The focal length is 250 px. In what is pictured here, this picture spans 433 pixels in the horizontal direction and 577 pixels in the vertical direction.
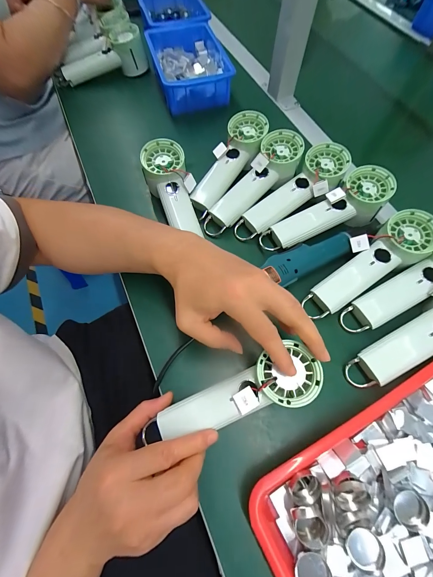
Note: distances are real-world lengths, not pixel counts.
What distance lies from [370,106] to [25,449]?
1.070m

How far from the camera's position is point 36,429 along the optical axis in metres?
0.288

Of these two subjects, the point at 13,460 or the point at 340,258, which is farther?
the point at 340,258

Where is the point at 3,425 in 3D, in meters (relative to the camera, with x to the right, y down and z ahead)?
(-0.221, 0.142, 0.262)

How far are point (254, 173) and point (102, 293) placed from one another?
3.483 feet

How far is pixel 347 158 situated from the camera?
36.4 centimetres

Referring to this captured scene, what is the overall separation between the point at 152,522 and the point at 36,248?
32.3 centimetres

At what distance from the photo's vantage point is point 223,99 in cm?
49.4

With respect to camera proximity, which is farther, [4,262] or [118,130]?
[118,130]

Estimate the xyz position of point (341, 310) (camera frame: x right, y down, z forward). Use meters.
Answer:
(0.162, 0.029, 0.327)

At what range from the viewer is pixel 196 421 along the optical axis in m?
0.257

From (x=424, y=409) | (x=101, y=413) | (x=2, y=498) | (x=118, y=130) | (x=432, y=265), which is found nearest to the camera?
(x=2, y=498)

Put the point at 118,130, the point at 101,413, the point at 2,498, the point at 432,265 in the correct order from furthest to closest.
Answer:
1. the point at 118,130
2. the point at 101,413
3. the point at 432,265
4. the point at 2,498

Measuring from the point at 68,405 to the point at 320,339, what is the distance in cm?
32.0

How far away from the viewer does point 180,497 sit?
8.34 inches

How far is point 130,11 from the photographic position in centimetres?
60.7

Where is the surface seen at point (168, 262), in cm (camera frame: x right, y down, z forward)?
(-4.8, -2.7, 25.4)

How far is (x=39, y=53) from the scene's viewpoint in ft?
1.685

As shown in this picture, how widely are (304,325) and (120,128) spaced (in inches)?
24.56

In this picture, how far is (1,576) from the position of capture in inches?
8.50

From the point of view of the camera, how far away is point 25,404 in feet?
0.942

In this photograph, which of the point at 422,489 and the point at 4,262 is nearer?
the point at 422,489

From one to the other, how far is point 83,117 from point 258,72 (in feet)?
1.635
